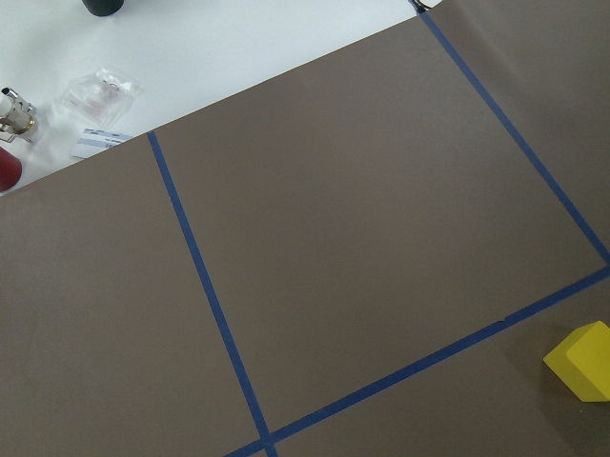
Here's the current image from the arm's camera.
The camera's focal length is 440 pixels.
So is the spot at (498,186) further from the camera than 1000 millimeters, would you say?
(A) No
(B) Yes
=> A
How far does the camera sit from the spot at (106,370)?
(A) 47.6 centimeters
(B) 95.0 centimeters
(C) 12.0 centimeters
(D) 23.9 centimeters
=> A
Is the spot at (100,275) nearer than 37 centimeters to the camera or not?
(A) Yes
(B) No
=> B
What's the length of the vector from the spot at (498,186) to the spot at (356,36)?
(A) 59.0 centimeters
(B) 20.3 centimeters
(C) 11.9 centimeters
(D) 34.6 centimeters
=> D
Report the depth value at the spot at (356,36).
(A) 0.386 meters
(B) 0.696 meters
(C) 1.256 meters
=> B
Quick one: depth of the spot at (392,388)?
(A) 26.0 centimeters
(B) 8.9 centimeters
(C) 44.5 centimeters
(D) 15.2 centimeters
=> C
